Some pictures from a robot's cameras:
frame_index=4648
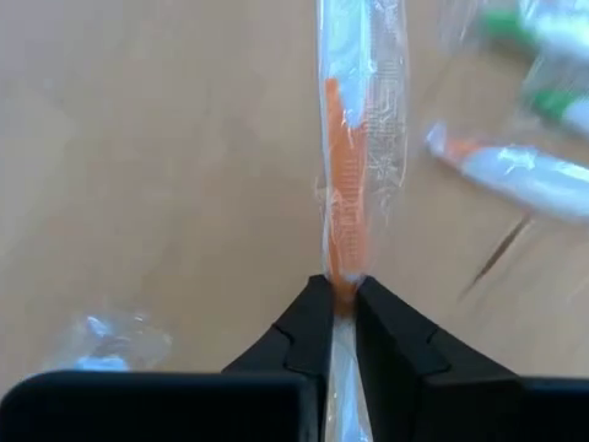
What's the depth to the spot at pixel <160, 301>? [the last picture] 0.136 m.
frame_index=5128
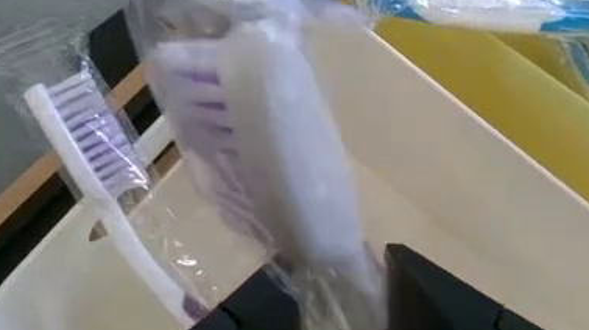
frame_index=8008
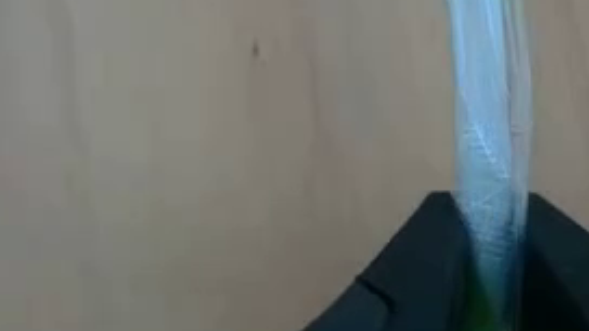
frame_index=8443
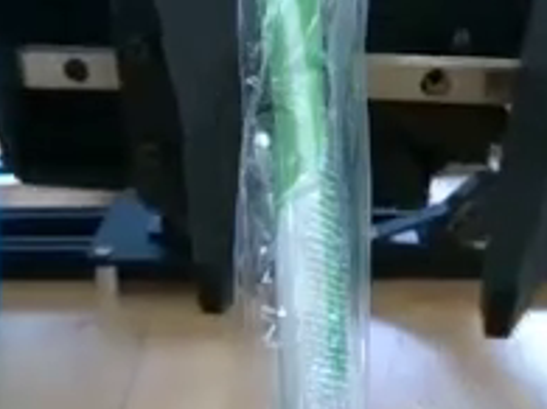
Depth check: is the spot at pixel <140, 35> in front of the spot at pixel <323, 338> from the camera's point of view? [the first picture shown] no
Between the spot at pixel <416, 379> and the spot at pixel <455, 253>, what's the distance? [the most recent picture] 0.122 m
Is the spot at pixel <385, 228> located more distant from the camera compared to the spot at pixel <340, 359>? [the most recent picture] yes
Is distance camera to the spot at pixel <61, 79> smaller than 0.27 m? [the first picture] yes
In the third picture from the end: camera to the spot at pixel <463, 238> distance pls It's 0.205 m away.
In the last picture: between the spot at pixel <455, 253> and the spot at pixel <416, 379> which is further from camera The farther one is the spot at pixel <455, 253>.
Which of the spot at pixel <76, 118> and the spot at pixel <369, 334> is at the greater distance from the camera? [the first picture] That would be the spot at pixel <76, 118>.
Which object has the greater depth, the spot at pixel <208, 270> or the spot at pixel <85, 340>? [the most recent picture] Farther: the spot at pixel <85, 340>
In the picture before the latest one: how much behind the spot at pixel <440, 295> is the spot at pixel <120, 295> Roughly 0.070 m.
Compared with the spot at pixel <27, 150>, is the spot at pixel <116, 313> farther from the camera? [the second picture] no
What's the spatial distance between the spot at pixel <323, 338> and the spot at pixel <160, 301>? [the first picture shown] Around 0.084 m.
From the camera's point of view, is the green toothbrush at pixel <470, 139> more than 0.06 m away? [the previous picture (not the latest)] yes
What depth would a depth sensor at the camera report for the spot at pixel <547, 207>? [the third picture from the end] The depth is 0.151 m.
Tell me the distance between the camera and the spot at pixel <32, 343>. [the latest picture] 0.468 m from the camera.
